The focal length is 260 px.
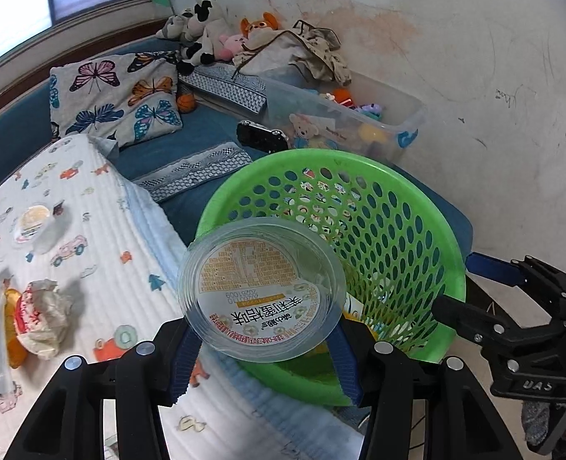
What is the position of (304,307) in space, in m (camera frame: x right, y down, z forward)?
(0.009, 0.030, 0.098)

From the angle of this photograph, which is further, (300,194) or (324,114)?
(324,114)

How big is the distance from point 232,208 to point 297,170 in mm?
98

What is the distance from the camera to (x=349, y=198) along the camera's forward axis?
335mm

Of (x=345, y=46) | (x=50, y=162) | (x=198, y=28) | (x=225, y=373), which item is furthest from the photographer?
(x=198, y=28)

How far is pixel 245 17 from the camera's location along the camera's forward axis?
31.88 inches

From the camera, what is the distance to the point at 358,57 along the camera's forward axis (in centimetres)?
67.8

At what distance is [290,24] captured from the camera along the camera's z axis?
2.435ft

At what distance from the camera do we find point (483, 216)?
0.66 meters

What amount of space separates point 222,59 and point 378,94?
642 mm

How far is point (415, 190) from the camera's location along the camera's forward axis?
0.911ft

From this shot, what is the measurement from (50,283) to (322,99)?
23.70 inches

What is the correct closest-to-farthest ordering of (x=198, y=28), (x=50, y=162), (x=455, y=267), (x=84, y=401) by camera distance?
(x=84, y=401)
(x=455, y=267)
(x=50, y=162)
(x=198, y=28)

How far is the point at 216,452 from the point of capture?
0.379 feet

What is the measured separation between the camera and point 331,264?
106mm

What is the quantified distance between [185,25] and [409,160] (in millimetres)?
1119

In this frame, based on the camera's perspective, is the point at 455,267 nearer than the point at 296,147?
Yes

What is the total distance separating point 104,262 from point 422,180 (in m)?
0.89

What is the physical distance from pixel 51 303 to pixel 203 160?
69.0cm

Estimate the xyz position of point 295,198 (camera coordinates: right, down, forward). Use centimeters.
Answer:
(1.6, -4.1, 33.4)

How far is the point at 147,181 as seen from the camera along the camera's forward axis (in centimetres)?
70.2

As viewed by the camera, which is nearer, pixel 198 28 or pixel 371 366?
pixel 371 366

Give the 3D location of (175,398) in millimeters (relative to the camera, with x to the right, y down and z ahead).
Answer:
(-32, 52, 61)
